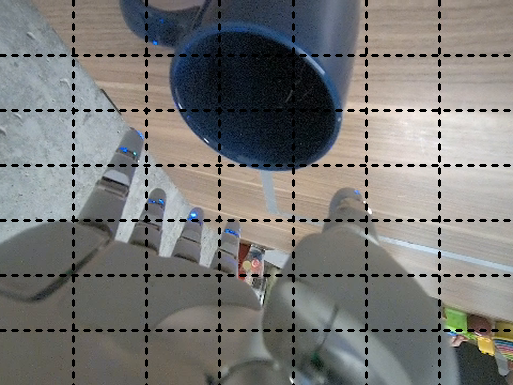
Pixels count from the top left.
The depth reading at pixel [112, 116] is 33.9cm.
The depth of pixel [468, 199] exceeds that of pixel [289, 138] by 14.1cm.
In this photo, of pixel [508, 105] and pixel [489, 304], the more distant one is pixel [489, 304].
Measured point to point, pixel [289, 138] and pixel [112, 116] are 31.8cm apart.
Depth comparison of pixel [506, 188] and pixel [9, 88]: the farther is pixel [506, 188].
